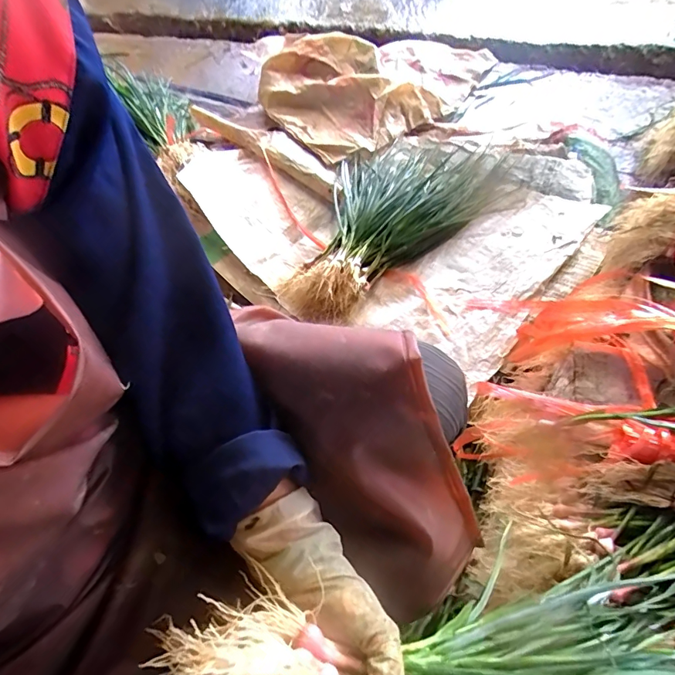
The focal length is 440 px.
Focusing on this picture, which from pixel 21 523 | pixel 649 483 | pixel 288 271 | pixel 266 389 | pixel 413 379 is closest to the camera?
pixel 21 523

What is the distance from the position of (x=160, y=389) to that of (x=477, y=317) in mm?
672

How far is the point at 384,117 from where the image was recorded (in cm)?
113.3

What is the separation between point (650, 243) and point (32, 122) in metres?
0.78

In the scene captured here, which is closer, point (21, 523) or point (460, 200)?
point (21, 523)

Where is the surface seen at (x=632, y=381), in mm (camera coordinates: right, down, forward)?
(392, 58, 579)

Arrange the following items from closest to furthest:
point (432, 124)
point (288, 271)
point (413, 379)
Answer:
point (413, 379)
point (288, 271)
point (432, 124)

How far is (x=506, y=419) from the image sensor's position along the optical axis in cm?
65.7

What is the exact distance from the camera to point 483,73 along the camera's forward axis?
1.42 meters

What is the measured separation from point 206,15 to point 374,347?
6.236 ft

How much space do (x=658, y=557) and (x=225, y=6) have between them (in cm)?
220.1

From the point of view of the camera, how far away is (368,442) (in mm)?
318

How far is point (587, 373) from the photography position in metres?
0.61

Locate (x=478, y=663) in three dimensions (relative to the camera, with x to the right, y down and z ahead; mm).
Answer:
(100, 232, 310)

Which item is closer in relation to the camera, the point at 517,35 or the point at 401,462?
the point at 401,462

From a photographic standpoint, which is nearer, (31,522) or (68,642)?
(31,522)

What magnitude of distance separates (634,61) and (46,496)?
6.401ft

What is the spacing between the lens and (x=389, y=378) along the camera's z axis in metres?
0.31

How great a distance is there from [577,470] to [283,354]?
413 millimetres

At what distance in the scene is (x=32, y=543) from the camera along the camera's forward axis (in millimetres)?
227

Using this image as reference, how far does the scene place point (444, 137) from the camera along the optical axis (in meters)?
1.15

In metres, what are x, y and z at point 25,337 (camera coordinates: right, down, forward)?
(-0.145, 0.000, 0.203)

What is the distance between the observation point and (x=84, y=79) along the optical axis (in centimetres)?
19.4
